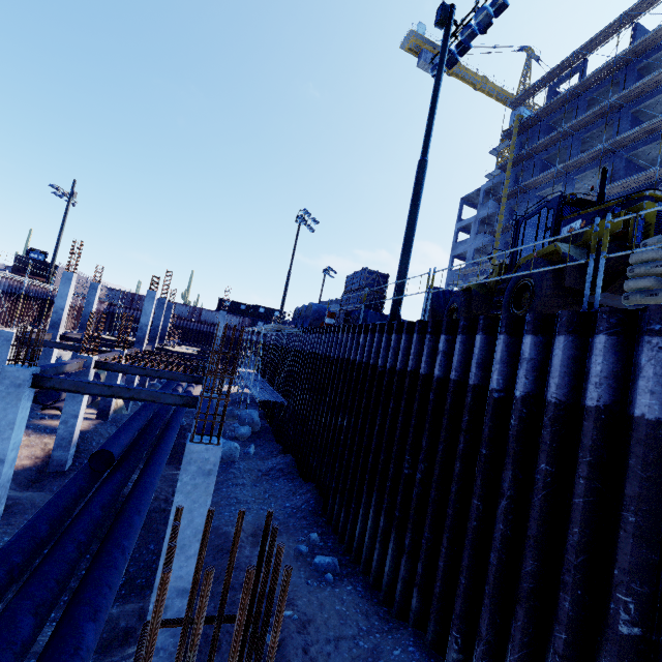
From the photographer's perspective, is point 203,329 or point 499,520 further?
point 203,329

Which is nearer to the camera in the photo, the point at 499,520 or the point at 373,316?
the point at 499,520

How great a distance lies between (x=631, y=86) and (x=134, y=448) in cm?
4171

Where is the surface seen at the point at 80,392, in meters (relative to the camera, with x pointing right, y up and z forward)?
(-7.28, -1.79, 9.61)

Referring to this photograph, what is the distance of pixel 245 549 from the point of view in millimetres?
8375

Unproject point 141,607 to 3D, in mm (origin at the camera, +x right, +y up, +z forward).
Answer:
(-4290, -6253, 7480)

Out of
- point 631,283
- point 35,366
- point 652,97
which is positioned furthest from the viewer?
point 652,97

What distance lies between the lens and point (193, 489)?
573 centimetres

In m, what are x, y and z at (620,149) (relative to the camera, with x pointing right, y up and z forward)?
(24.13, 15.15, 27.62)

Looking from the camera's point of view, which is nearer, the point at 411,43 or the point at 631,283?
the point at 631,283

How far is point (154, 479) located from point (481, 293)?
12.1 m

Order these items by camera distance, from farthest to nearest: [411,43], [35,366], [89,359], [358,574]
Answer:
[411,43]
[89,359]
[35,366]
[358,574]

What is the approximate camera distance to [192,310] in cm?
5397

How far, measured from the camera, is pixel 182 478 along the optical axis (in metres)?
5.67

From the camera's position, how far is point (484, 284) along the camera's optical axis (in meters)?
11.4

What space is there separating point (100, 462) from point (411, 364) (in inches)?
400

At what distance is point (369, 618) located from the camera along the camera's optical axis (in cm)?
636

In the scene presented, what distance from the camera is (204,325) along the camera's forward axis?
172 feet

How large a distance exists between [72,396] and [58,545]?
865 cm

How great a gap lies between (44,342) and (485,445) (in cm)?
2143

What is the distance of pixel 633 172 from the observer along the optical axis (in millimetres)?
28578

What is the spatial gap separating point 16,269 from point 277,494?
41398 mm

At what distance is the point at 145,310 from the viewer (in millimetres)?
23219
